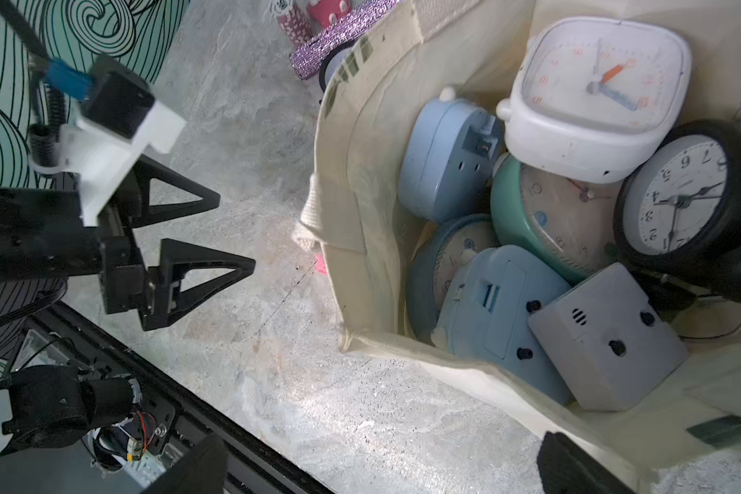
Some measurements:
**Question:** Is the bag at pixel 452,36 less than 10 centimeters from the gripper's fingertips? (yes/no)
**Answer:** no

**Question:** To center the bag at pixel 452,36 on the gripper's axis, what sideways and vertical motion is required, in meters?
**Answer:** right by 0.046 and up by 0.122

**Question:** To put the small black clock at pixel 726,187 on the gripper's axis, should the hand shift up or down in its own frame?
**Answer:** up

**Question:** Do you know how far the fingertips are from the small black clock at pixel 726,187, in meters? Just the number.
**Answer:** 0.198

